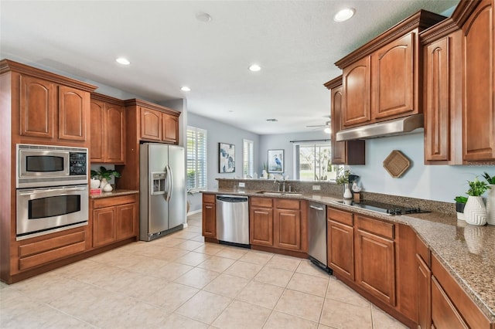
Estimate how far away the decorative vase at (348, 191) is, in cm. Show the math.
Edge pixels: (347, 183), (347, 199)
Physical size ≈ 21.4 cm
Size in the image = 199 - 183 = 16 px
Focal length ≈ 240 px
Depth = focal length × physical size / size in the image = 240 × 21.4 / 16 = 321.0 cm
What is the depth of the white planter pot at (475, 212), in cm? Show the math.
Edge pixels: (475, 196), (475, 225)
Physical size ≈ 21.9 cm
Size in the image = 225 - 196 = 29 px
Depth = focal length × physical size / size in the image = 240 × 21.9 / 29 = 181.2 cm
